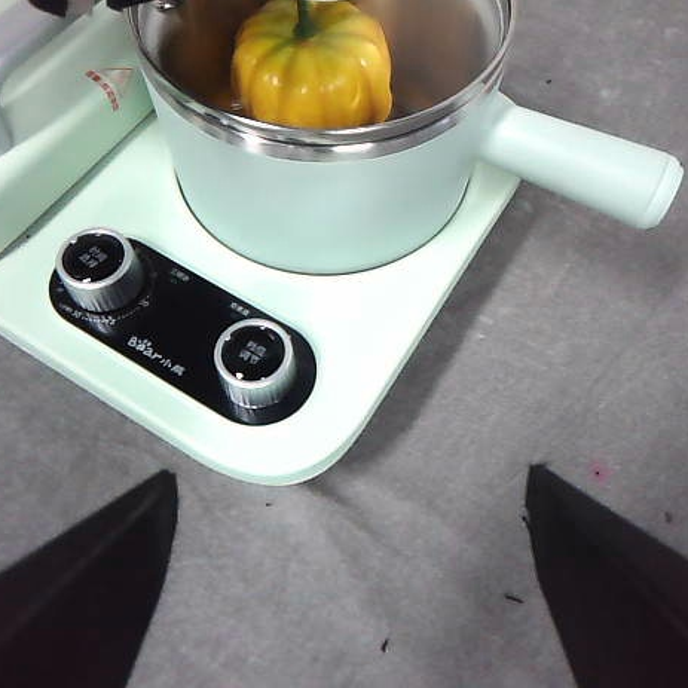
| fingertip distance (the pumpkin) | 24.6 centimetres |
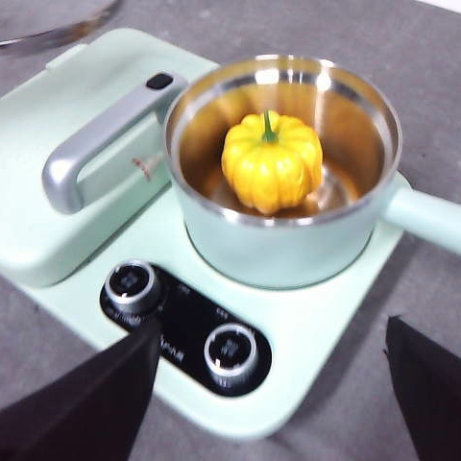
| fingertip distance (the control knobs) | 15.4 centimetres |
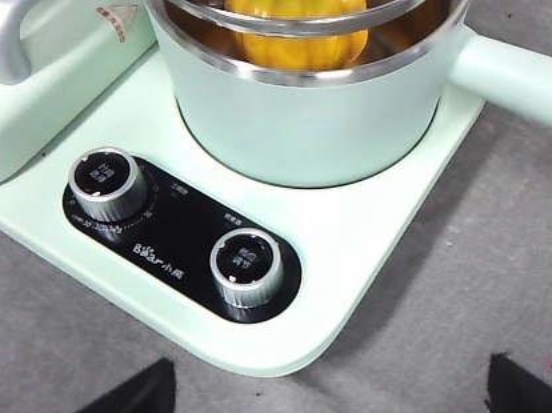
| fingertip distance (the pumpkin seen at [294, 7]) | 24.1 centimetres |
